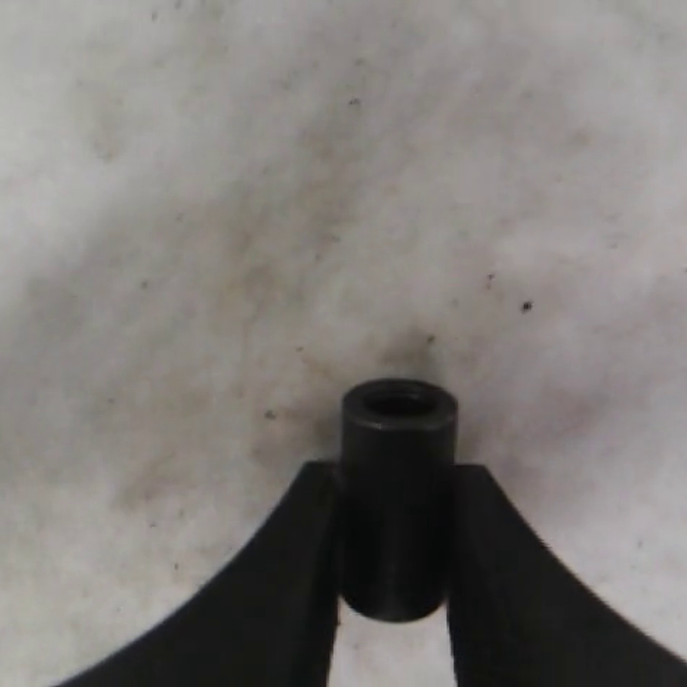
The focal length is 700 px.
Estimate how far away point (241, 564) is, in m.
0.083
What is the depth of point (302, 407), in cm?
12.0
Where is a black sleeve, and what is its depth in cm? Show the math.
Position in the image: (398, 431)
Edges: (393, 620), (400, 380)
Size in the image = sqrt((400 - 393)^2 + (620 - 380)^2) = 240 px
Actual size ≈ 3.6 cm
Depth = focal length * actual size / size in the image = 700 * 3.6 / 240 = 10.5 cm
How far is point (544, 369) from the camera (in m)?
0.126
